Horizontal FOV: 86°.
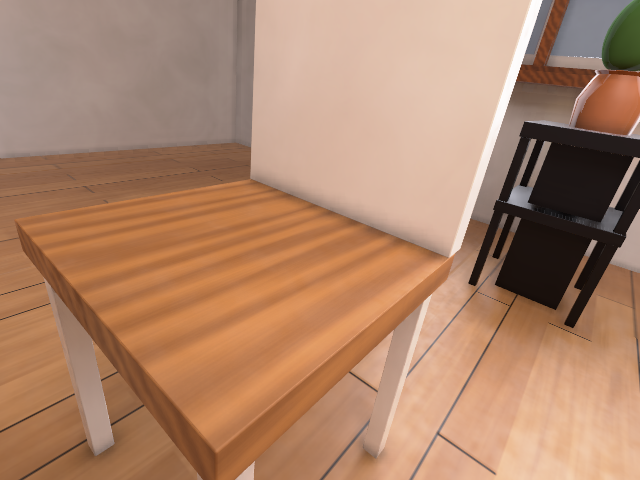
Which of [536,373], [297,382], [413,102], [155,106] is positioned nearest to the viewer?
[297,382]

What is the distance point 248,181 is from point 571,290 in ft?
4.896

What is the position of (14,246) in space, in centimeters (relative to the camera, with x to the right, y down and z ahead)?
(-114.2, 2.4, 127.7)

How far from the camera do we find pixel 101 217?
0.501 metres

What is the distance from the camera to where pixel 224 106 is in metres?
3.251

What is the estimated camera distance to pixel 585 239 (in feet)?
3.952

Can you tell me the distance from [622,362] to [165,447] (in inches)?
52.67

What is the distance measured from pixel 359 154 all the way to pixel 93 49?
2.655 meters

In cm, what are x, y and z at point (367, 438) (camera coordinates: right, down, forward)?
(9.9, 41.4, 71.4)

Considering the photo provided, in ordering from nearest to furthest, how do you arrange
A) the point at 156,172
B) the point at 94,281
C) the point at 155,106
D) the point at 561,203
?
the point at 94,281 → the point at 561,203 → the point at 156,172 → the point at 155,106

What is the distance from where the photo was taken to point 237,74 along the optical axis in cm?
321.8

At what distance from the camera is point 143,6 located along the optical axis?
246.3 cm

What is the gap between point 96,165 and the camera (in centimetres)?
227.2

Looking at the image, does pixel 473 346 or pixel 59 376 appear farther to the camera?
pixel 473 346

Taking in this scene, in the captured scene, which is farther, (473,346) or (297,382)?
(473,346)

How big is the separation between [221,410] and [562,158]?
137.1cm

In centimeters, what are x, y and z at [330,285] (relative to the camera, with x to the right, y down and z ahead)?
(1.3, 5.4, 40.9)

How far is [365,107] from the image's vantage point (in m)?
0.537

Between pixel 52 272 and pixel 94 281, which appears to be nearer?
pixel 94 281

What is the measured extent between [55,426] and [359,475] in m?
0.625

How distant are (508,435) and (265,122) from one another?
89.5 centimetres

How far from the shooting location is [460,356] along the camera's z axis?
1026mm

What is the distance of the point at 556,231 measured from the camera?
1.254 meters
